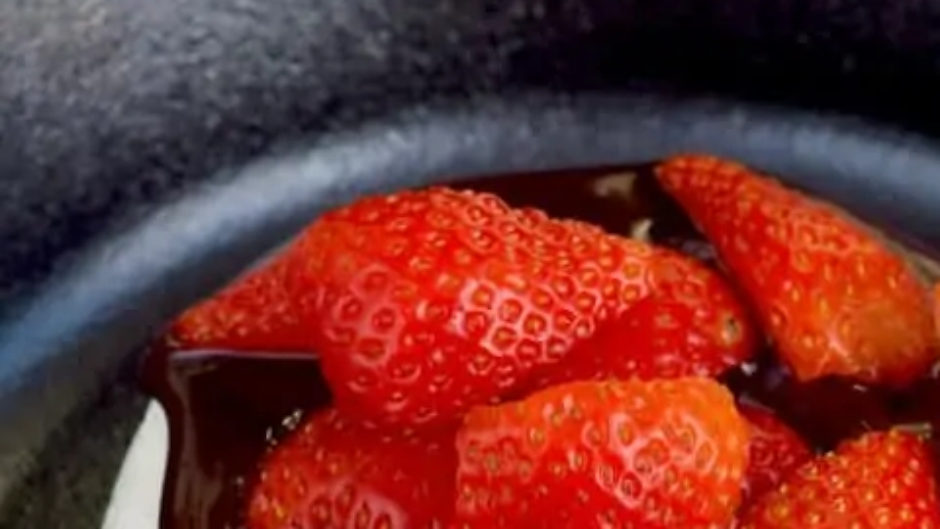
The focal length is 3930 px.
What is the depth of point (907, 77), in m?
0.52
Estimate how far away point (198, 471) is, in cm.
42.4
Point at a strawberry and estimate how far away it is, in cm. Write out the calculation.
Location: (457, 300)
Edge pixels: (320, 320), (657, 269)
Apparent size = √((657 - 320)² + (320 - 269)²) = 341 px
Actual size ≈ 3.6 cm
Distance = focal length × actual size / apparent size = 3930 × 3.6 / 341 = 41.5 cm
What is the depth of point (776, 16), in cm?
51.6
